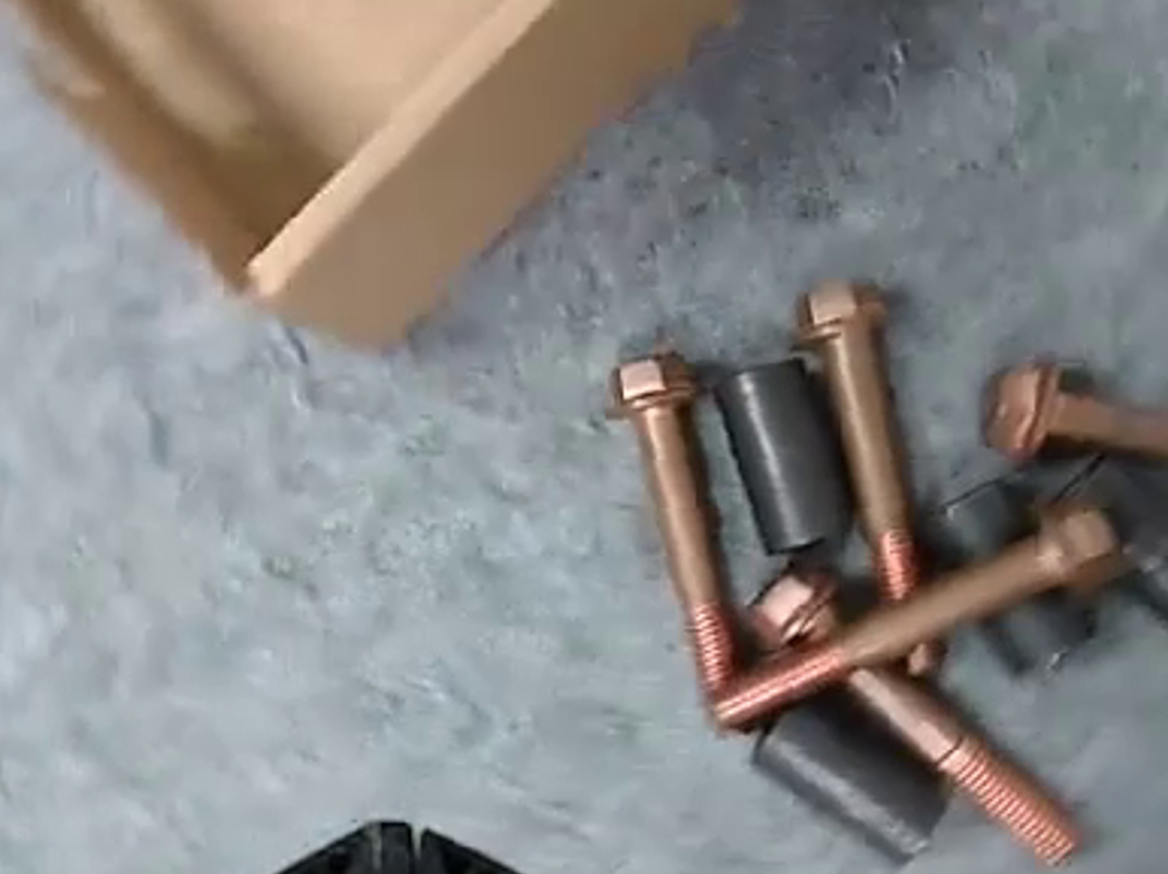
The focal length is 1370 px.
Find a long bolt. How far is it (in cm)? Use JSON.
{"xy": [794, 609], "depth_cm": 25.9}
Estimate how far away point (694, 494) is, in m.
0.27
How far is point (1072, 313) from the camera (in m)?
0.25
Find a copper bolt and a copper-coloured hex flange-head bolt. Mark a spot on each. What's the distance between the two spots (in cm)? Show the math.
Copper bolt: pixel (1036, 412), depth ≈ 24.2 cm
Copper-coloured hex flange-head bolt: pixel (1078, 548), depth ≈ 23.8 cm
Offset across the image ≈ 2.5 cm
Depth offset = 24.2 - 23.8 = 0.4 cm
Distance = √(offset across the image² + depth offset²) = √(2.5² + 0.4²) = 2.5 cm
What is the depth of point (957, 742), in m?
0.26
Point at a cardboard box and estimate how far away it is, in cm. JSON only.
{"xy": [337, 101], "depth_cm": 28.3}
